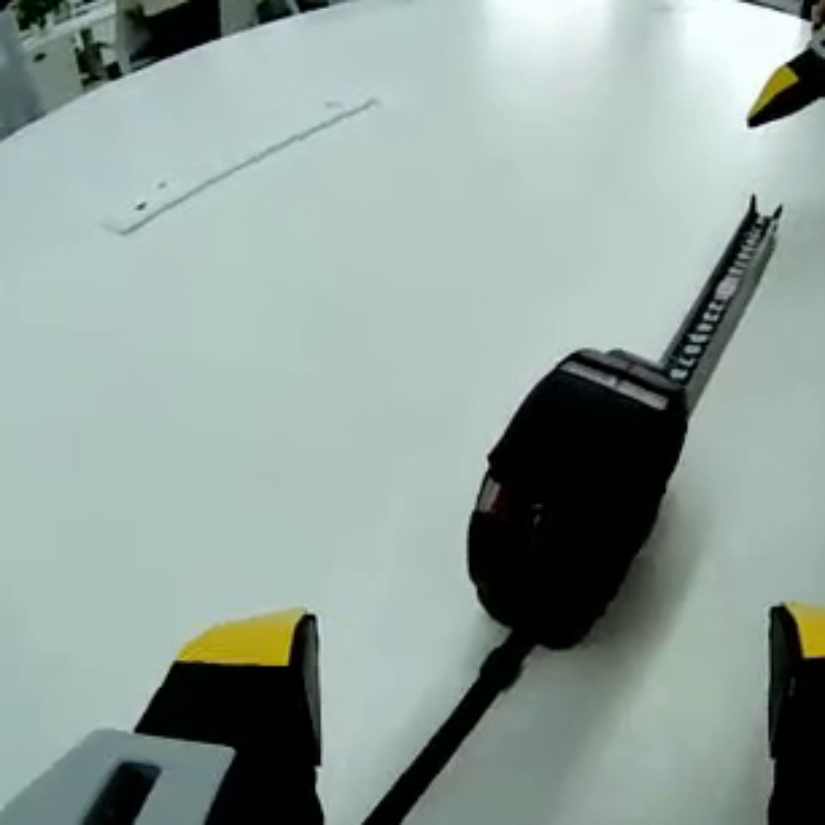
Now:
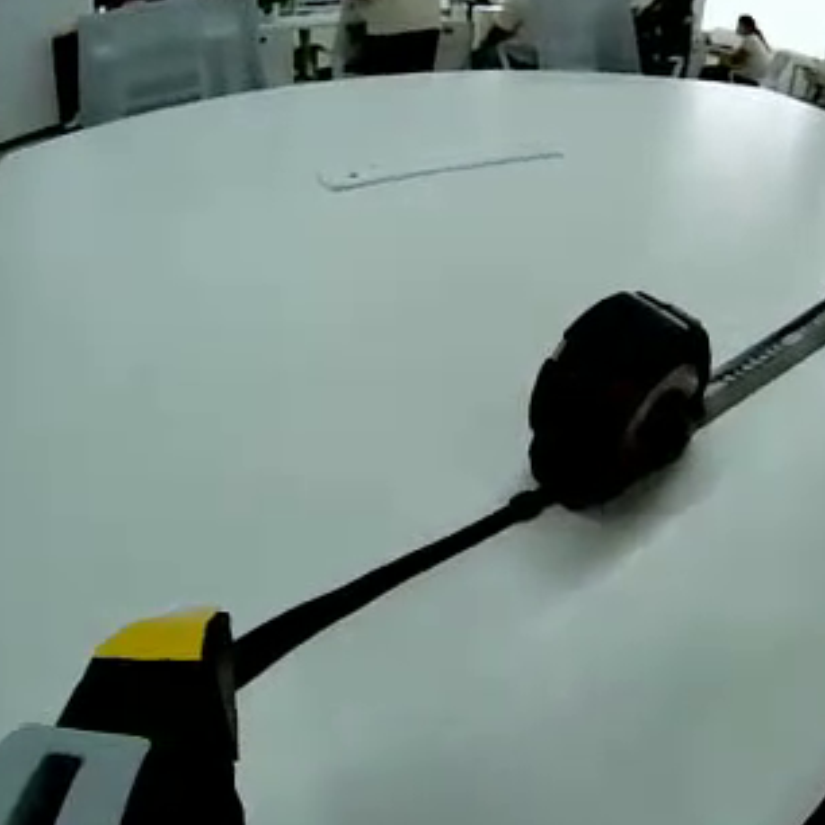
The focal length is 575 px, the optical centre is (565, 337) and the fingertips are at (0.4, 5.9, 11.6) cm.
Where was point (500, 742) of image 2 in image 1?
out of view
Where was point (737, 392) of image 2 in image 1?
[695, 386]
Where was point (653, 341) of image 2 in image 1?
[623, 437]
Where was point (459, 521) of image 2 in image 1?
[435, 723]
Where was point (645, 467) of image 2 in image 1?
[632, 560]
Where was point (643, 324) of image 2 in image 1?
[600, 418]
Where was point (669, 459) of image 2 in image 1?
[651, 528]
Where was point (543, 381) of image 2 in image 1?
[478, 536]
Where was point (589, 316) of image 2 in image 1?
[518, 430]
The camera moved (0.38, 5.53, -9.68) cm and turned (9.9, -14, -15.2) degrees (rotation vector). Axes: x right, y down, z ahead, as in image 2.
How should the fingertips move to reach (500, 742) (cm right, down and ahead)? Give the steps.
Same point in image 1: out of view, so can't triangulate
Estimated depth ~ 16.0 cm
Right of the camera ~ -2.2 cm
Down from the camera ~ 13.9 cm
Offset = (right, down, depth) - fingertips = (-2.2, 13.9, 16.0) - (0.4, 5.9, 11.6) = (-2.6, 8.0, 4.4) cm
Would closing now pinch that exact spot? no
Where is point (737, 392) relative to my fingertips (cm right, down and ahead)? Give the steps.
Same point in image 1: (695, 386)
Lens distortion: small
Without the rotation = (695, 386) rotated by (-9.9, 14, 15.2) degrees = (827, 555)
Parallax in y = 555 - 392 = 163 px
Pixels from centre = 555 - 337 = 218 px
Depth = (focal length * move down - pixels from centre * move ahead) / parallax = (575 * 5.53 - 218 * (-9.68)) / 163 = (3179.75 - (-2110.24)) / 163 = 5289.99 / 163 = 32.5 cm
Right of the camera ~ 10.1 cm
Down from the camera ~ 3.2 cm
Offset = (right, down, depth) - fingertips = (10.1, 3.2, 32.5) - (0.4, 5.9, 11.6) = (9.7, -2.7, 20.9) cm
Would closing now pinch that exact spot? no
